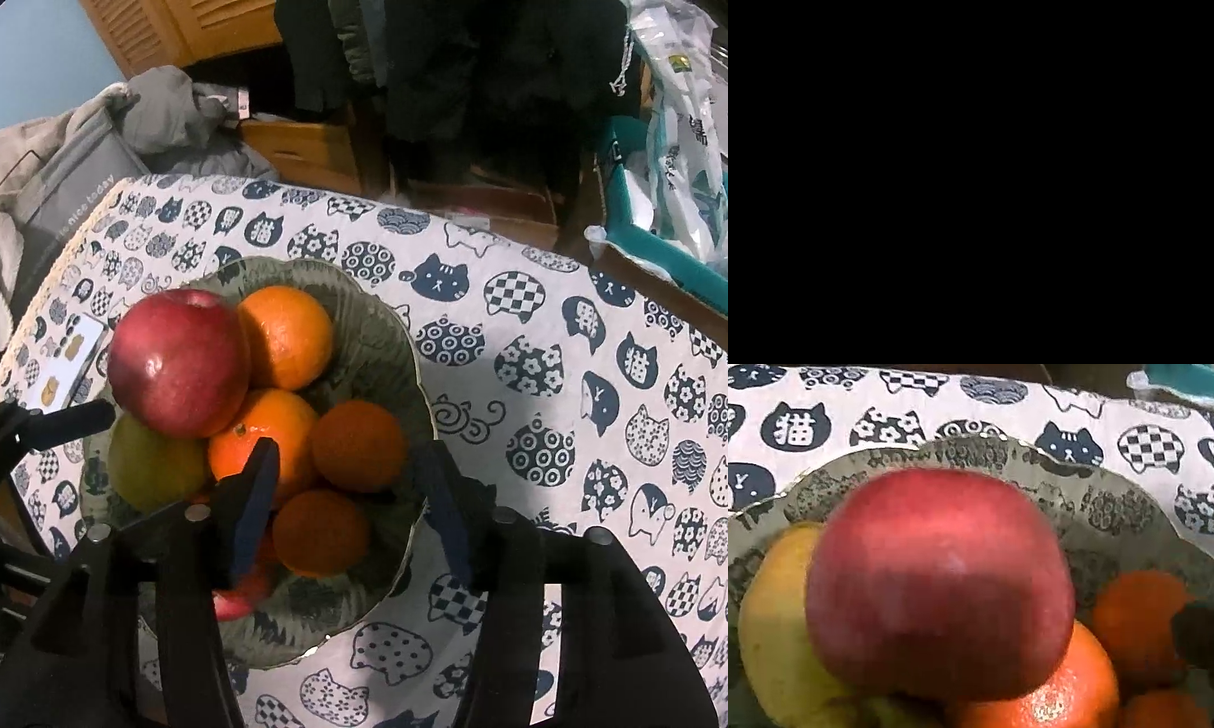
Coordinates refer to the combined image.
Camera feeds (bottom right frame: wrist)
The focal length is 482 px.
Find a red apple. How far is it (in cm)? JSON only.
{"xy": [939, 583], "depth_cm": 9.8}
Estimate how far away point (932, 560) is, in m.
0.10
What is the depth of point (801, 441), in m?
0.23
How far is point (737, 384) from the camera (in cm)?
23.7
